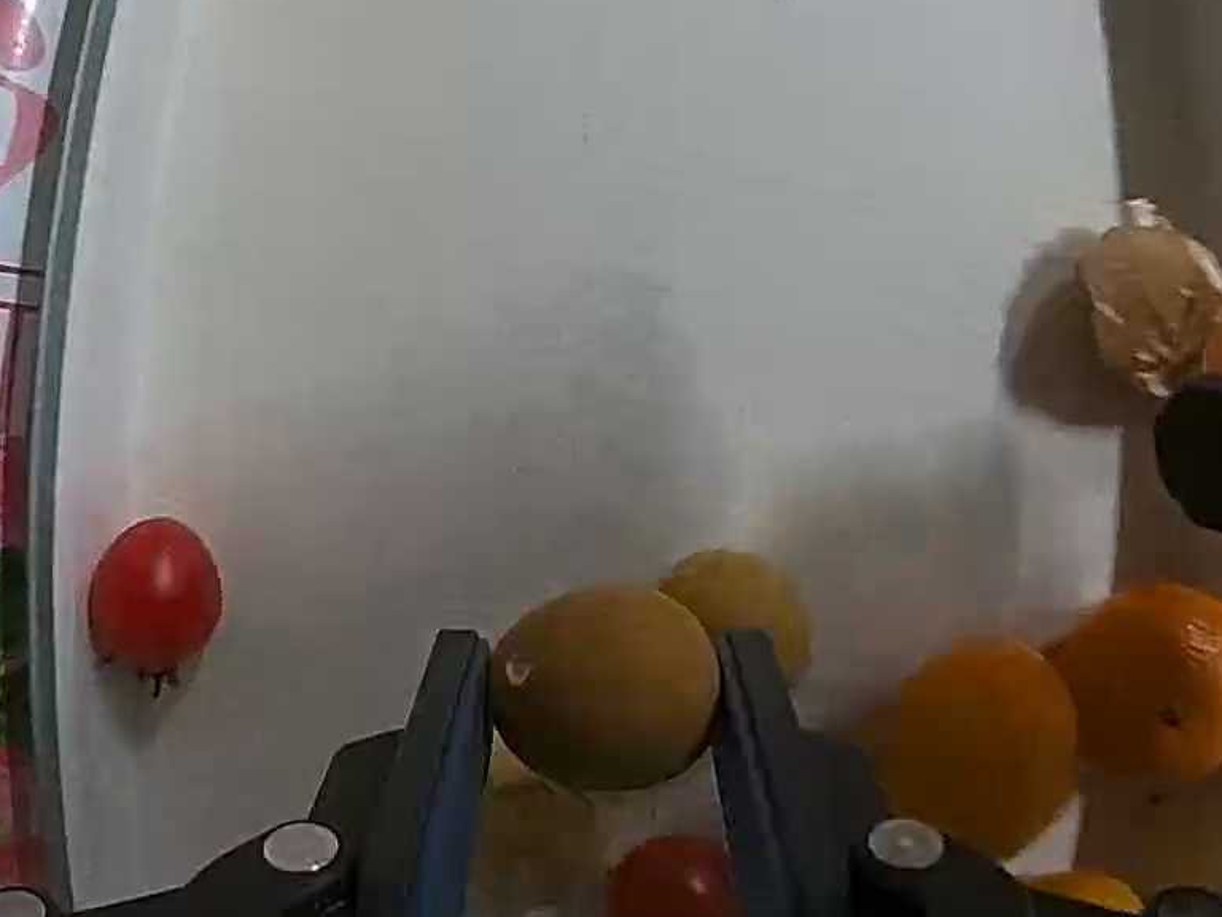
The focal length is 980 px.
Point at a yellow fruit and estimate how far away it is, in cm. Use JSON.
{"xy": [731, 591], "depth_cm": 14.2}
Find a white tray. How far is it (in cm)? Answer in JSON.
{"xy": [624, 45], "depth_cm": 16.5}
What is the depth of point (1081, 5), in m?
0.169
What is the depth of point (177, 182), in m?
0.162
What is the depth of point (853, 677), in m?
0.163
